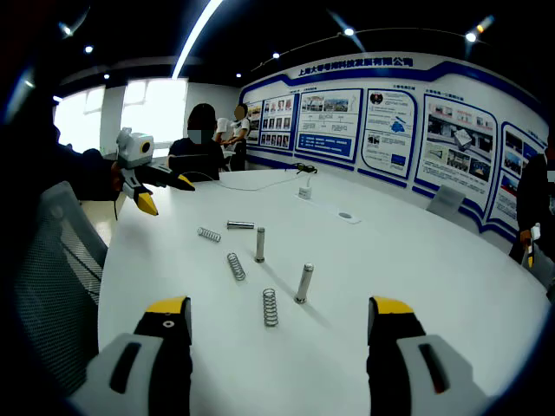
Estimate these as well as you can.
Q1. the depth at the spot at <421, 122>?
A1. approx. 1.35 metres

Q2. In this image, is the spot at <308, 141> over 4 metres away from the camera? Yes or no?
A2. no

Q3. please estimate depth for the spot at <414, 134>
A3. approx. 1.46 metres

